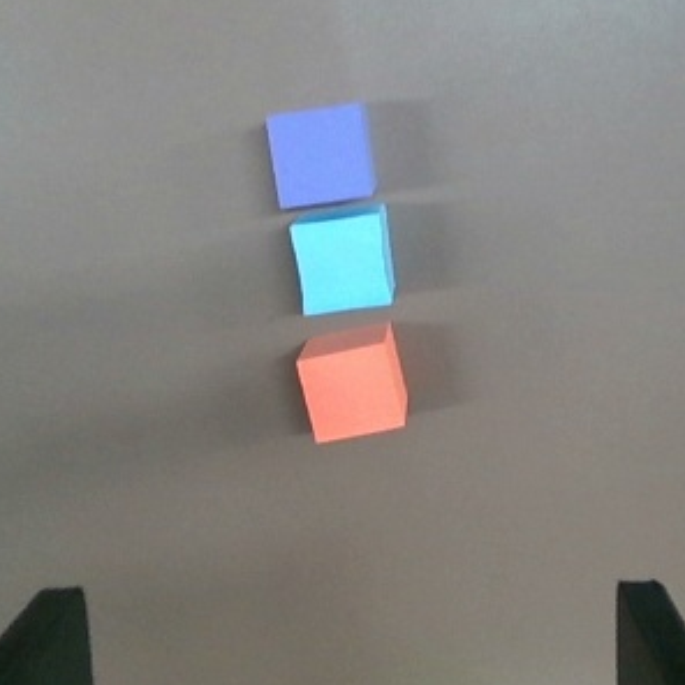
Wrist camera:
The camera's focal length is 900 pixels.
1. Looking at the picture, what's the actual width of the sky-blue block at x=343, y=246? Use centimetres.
6.2 centimetres.
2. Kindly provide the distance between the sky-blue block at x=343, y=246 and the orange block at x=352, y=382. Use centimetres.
9.4 centimetres.
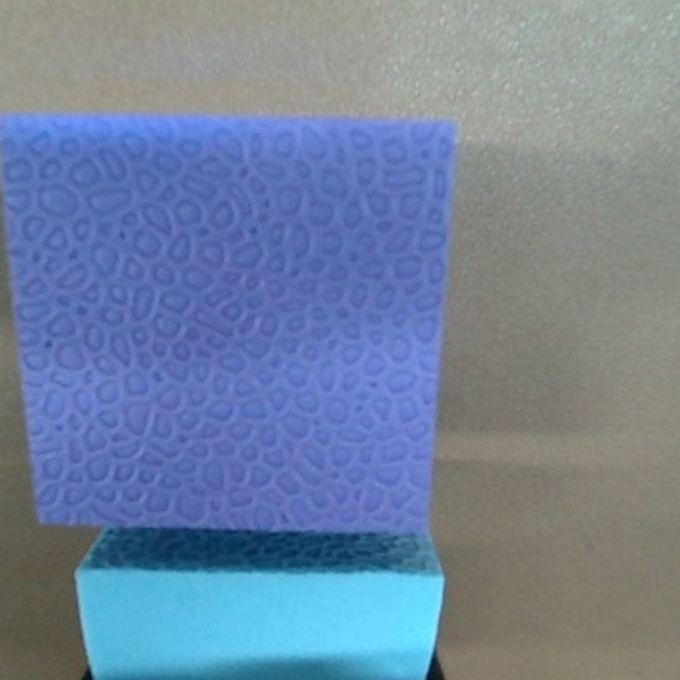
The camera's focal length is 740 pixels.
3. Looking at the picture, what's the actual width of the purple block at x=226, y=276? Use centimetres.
5.8 centimetres.
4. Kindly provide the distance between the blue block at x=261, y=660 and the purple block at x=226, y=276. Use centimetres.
6.4 centimetres.
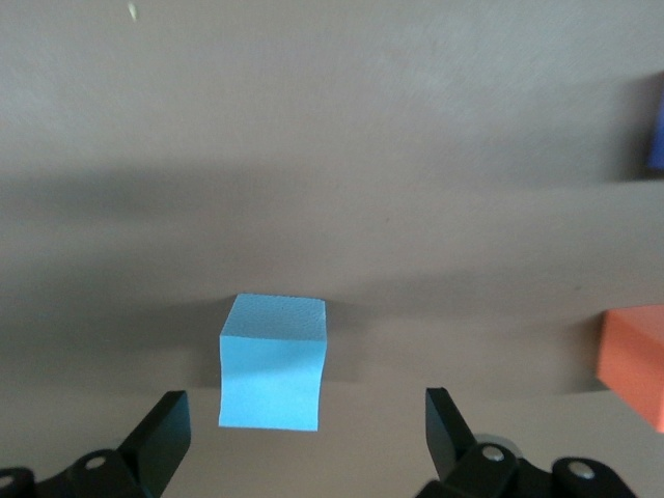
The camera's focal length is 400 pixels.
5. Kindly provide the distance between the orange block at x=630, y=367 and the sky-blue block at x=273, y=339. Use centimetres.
24.2 centimetres.
